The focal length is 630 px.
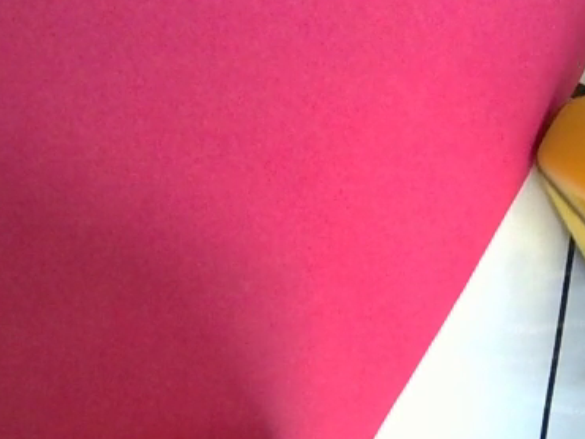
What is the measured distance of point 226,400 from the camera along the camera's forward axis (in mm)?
83

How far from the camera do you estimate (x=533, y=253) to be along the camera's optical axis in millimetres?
144

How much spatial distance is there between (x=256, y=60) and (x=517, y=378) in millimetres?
105

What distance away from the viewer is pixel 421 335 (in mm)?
116

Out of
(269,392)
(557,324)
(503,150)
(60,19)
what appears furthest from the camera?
(557,324)

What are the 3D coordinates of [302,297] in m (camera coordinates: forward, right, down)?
(0.092, 0.001, 0.012)

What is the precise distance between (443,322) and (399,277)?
0.019 meters

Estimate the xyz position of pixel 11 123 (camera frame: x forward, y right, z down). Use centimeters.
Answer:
(6.0, -2.7, -0.9)

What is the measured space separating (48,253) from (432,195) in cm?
7.0

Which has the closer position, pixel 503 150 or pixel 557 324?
pixel 503 150

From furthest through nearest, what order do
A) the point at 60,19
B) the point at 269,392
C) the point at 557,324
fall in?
the point at 557,324
the point at 269,392
the point at 60,19

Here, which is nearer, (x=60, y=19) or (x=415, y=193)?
(x=60, y=19)

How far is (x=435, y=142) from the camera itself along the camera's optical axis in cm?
11.1

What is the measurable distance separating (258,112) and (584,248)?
98 millimetres

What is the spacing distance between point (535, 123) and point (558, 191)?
1.6 cm

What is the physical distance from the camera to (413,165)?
0.107 meters

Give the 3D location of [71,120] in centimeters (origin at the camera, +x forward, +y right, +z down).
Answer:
(6.5, -2.3, -1.0)

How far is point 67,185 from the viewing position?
0.065 metres

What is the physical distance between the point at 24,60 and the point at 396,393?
0.273 feet

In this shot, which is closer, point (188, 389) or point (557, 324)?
point (188, 389)

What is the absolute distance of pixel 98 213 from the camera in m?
0.068

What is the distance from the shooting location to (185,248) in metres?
0.076

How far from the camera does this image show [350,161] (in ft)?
0.314
